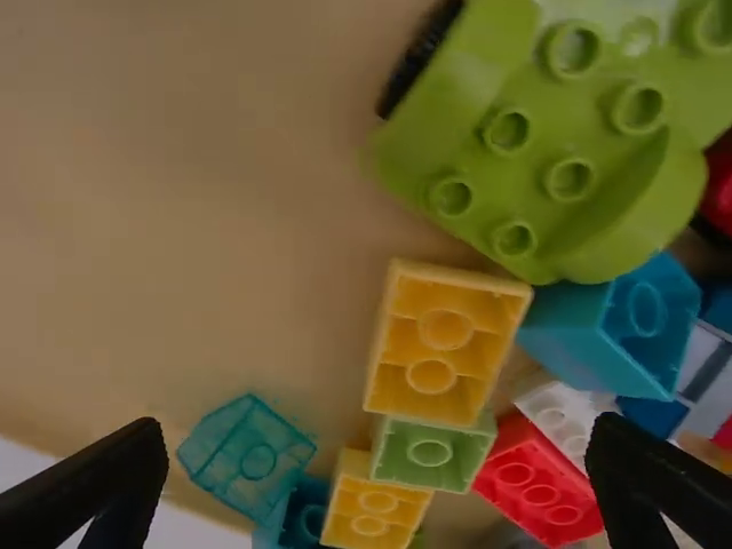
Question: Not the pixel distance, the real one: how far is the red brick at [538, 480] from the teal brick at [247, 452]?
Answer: 10.5 cm

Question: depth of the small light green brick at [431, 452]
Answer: 14.0 cm

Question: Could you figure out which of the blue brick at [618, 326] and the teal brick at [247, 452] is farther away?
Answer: the teal brick

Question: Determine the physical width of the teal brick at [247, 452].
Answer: 4.4 cm

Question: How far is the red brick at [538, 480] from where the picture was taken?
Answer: 15.9 cm

